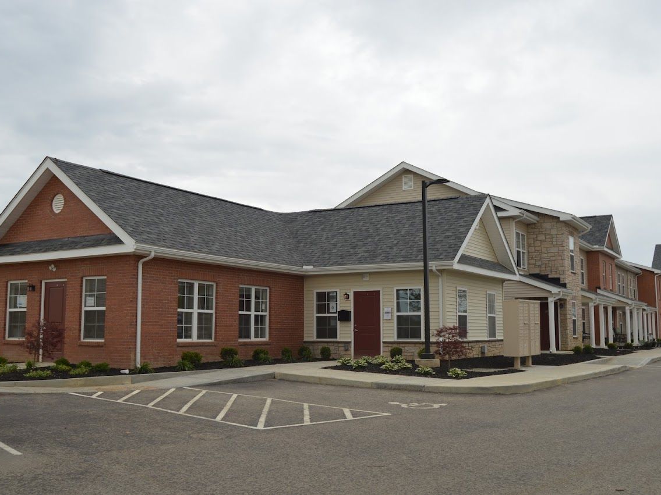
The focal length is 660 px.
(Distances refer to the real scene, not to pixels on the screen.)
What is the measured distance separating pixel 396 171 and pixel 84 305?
58.6 feet

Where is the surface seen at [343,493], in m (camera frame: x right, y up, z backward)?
(0.13, -2.46, -6.59)

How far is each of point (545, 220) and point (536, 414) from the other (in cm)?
2248

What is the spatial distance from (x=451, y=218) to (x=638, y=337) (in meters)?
27.8

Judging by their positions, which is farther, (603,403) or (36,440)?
(603,403)

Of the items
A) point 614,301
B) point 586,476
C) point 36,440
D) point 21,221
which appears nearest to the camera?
point 586,476

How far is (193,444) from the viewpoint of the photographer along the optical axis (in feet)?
29.7

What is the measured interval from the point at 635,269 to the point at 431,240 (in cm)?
3653

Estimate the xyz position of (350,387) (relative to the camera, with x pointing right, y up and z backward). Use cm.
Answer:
(49, -340, -1600)

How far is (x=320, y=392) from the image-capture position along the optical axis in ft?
48.7

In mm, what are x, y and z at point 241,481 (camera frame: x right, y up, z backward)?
(-950, -2497, -7051)

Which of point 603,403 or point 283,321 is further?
point 283,321

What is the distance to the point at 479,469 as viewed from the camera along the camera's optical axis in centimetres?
757

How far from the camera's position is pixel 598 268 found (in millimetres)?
39837

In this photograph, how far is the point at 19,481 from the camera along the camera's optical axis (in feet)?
22.9

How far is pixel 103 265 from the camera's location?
59.6 feet

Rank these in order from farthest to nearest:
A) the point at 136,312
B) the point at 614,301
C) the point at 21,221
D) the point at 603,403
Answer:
the point at 614,301 → the point at 21,221 → the point at 136,312 → the point at 603,403

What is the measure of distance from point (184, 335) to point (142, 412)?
754 centimetres

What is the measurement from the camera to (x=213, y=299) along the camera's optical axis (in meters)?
20.1

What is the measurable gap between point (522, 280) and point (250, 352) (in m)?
12.9

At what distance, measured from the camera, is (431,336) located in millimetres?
21795

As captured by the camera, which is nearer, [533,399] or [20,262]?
[533,399]

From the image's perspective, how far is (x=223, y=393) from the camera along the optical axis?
1431 centimetres
